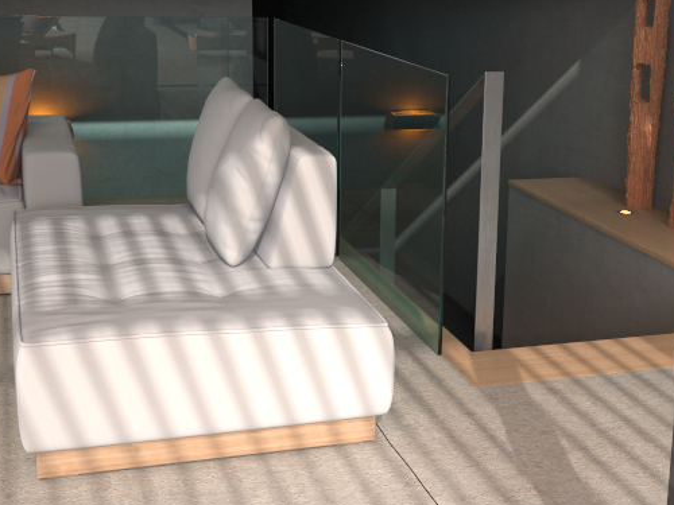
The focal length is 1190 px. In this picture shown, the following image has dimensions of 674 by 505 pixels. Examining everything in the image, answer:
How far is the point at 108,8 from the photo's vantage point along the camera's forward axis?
24.2 ft

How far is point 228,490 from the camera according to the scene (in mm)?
3152

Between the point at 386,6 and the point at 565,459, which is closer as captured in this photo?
the point at 565,459

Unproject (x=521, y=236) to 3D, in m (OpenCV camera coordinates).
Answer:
(1.11, -0.10, 7.09)

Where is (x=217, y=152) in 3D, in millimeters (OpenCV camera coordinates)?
(-416, -351, 4227)

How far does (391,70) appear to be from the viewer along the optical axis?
4486mm

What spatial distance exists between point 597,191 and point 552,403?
3393mm

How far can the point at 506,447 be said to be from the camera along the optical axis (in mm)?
3404

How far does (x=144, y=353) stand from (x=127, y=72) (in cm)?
349

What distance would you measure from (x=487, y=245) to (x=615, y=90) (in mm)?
3112

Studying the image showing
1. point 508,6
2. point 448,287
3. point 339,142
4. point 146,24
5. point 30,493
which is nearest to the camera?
point 30,493

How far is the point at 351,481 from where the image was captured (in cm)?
320

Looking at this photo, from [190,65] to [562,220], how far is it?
7.18 feet

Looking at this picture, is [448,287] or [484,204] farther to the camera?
[448,287]

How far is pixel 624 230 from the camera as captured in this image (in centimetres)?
597

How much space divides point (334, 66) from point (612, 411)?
2.26m

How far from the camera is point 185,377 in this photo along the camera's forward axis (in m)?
3.18

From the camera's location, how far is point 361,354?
3298mm

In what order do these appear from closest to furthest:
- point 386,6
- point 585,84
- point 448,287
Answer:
point 585,84, point 448,287, point 386,6

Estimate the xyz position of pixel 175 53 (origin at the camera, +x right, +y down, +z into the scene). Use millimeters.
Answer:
(-850, -1059, 6400)

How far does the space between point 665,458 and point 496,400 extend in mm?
613

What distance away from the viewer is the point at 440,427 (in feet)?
11.6

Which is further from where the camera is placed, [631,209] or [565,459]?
[631,209]
